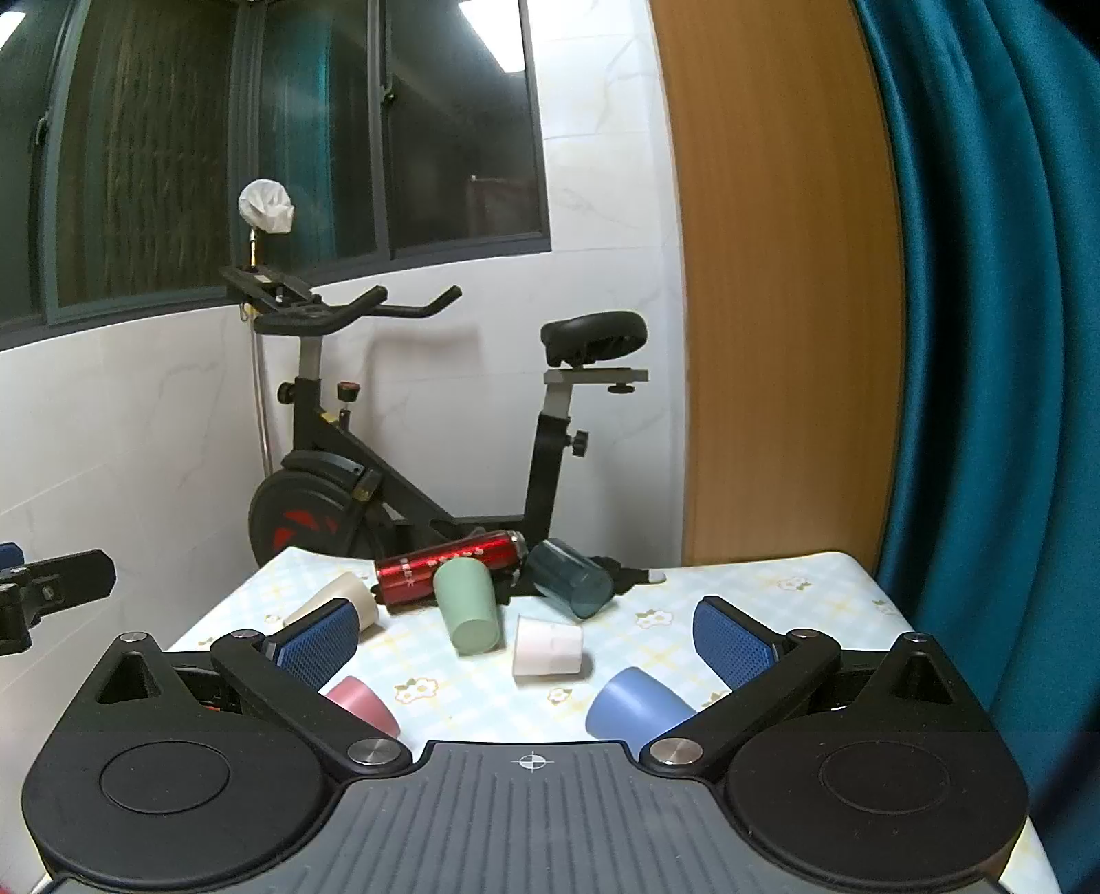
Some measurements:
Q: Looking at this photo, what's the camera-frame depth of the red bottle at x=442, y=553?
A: It's about 61 cm away.
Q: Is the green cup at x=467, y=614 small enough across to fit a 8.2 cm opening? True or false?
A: True.
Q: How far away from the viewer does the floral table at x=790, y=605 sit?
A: The depth is 52 cm.
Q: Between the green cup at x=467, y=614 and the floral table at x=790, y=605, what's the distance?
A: Straight line: 36 cm.
